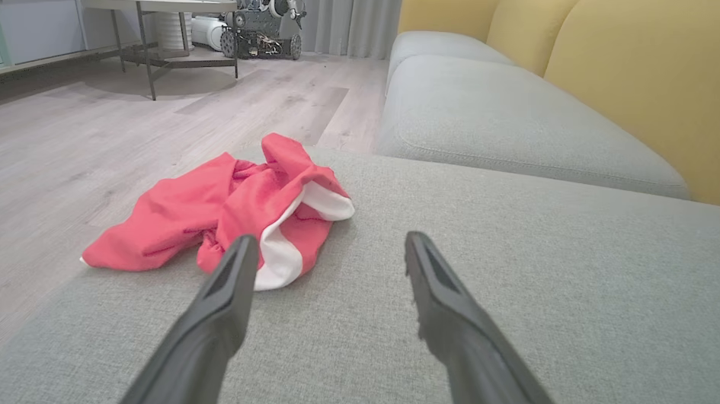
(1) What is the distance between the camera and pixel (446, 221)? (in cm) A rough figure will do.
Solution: Estimated at 37cm.
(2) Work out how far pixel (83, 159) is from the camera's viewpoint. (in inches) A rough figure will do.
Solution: 48in.
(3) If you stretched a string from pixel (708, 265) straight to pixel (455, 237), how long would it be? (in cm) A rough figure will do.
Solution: About 23cm apart.
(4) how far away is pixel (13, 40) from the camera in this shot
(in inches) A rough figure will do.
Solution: 62in.
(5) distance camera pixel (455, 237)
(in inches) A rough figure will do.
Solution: Roughly 14in from the viewpoint.
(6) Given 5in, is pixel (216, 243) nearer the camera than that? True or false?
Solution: false
